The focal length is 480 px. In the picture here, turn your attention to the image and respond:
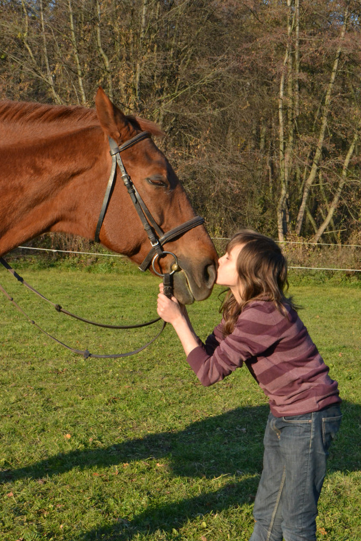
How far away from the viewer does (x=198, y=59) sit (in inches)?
609

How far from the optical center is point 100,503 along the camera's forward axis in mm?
3336

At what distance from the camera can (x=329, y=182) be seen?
55.2 feet

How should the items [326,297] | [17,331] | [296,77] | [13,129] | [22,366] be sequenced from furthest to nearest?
[296,77]
[326,297]
[17,331]
[22,366]
[13,129]

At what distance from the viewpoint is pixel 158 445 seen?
4.27 metres

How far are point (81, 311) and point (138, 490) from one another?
6276 millimetres

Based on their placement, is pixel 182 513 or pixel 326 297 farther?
pixel 326 297

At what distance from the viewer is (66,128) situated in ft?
8.20

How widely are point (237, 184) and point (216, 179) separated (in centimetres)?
117

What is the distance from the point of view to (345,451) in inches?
167

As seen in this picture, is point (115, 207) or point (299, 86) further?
point (299, 86)

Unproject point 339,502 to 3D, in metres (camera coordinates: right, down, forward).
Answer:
(1.16, 1.70, 3.48)

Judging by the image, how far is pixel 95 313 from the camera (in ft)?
30.9

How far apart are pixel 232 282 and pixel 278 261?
0.83 feet

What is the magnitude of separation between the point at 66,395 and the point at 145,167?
3.68 metres

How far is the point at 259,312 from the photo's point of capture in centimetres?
226

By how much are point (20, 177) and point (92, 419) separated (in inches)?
120

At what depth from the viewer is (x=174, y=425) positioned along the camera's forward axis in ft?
15.3

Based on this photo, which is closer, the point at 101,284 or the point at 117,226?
the point at 117,226

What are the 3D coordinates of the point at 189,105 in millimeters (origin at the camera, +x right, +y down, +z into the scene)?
(286, -5407, 15609)

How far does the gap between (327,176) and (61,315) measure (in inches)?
454

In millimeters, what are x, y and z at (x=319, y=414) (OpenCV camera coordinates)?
(660, 687, 2260)

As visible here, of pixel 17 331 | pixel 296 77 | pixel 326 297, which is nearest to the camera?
pixel 17 331
